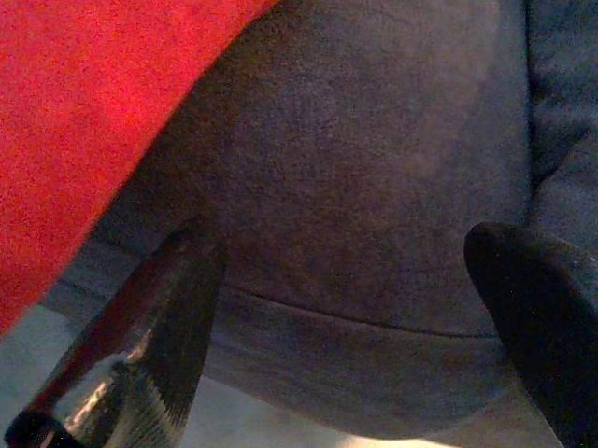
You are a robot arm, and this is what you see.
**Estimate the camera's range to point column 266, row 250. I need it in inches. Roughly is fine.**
5 inches

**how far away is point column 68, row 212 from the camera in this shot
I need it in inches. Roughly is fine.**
3 inches

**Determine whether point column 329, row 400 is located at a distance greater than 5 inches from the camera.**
Yes

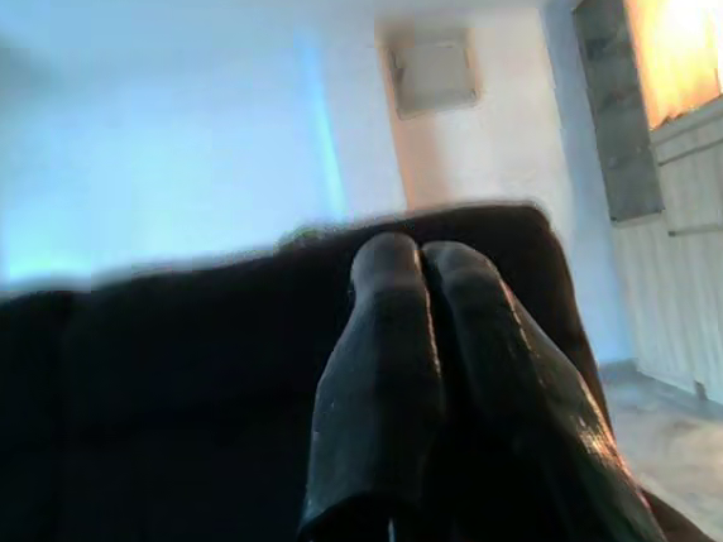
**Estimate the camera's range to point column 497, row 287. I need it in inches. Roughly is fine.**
3 inches

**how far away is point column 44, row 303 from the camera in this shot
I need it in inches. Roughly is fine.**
28 inches

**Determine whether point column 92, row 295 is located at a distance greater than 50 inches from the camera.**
No

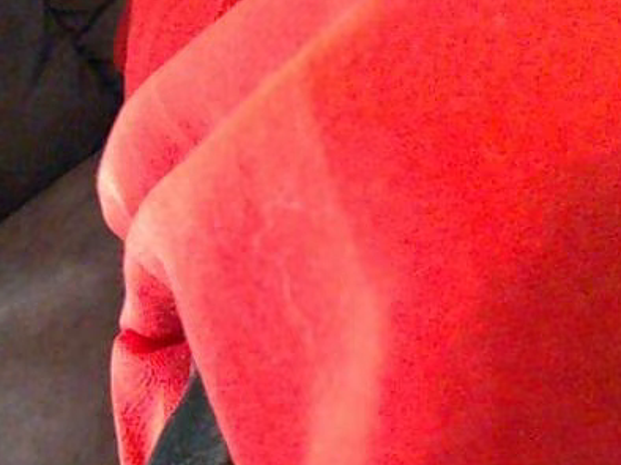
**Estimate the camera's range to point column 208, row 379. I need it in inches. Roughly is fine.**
2 inches

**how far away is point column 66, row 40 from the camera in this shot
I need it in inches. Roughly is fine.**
19 inches

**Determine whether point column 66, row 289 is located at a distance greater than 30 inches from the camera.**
No

